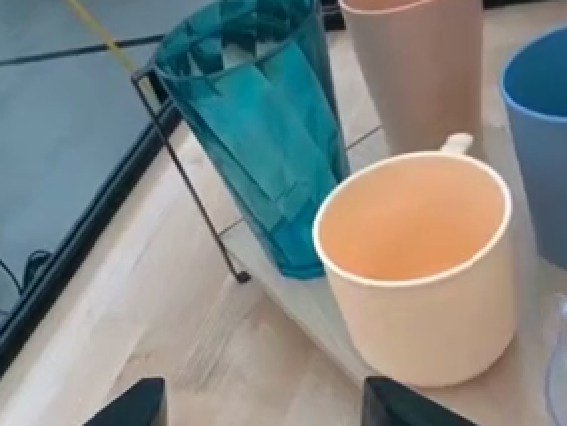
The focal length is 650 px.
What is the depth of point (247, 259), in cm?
44.2
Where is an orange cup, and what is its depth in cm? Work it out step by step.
Pixel: (412, 241)
Edges: (390, 160), (473, 377)
Apparent span = √((473 − 390)² + (377 − 160)²) = 232 px
Physical span ≈ 11.1 cm
Distance = focal length × physical span / apparent span = 650 × 11.1 / 232 = 31.1 cm
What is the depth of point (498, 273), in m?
0.267
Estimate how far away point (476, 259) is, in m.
0.254
